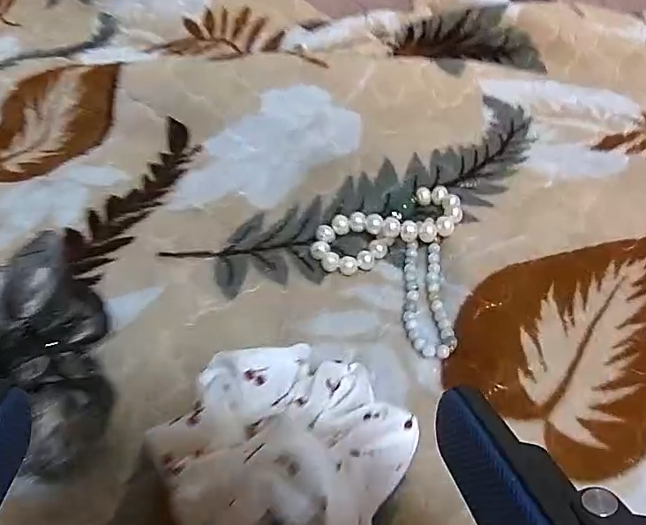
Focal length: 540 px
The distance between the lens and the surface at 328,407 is 18.5 centimetres.
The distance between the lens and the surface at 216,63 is 35.0 centimetres.
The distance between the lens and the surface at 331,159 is 31.9 centimetres.
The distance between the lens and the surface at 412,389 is 21.8 centimetres.
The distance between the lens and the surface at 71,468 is 20.1 centimetres.
